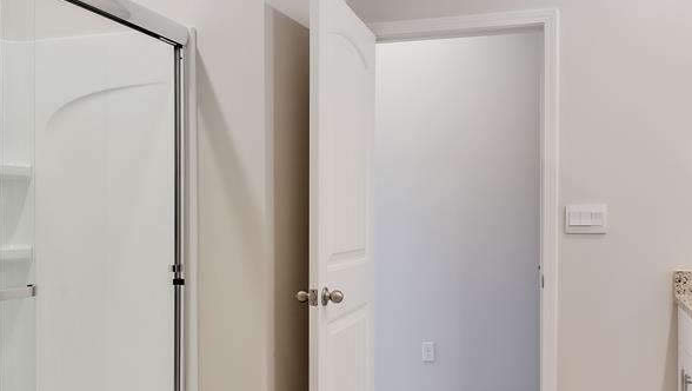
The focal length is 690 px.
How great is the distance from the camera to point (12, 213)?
182cm

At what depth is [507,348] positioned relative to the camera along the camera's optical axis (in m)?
3.97

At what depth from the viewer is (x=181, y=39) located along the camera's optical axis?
2.37m

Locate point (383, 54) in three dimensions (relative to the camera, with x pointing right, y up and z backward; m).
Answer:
(0.25, 0.86, -4.41)

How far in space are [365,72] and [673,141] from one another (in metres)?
1.24

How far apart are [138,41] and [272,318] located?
37.9 inches

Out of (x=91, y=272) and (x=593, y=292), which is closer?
(x=91, y=272)

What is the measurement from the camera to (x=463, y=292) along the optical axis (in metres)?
4.08

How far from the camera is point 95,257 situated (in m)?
2.15

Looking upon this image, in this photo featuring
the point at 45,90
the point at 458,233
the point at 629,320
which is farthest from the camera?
the point at 458,233

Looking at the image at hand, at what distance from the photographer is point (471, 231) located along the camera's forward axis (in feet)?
13.4

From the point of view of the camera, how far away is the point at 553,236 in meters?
2.73

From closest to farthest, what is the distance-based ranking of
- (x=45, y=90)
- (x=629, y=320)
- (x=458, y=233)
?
1. (x=45, y=90)
2. (x=629, y=320)
3. (x=458, y=233)

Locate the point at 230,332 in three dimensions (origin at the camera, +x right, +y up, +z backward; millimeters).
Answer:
(-379, -458, -2296)

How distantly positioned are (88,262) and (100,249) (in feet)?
0.19

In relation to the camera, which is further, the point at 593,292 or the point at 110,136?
the point at 593,292

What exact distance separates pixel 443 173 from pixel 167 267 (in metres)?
2.23

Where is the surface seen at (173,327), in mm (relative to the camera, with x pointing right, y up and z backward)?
(-571, -448, -2339)

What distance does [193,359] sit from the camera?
7.62ft

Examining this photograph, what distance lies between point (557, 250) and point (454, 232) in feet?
4.63

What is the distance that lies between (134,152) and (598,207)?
1.73 meters

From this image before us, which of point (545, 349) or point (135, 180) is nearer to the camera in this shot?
point (135, 180)

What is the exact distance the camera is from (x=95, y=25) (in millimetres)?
2142
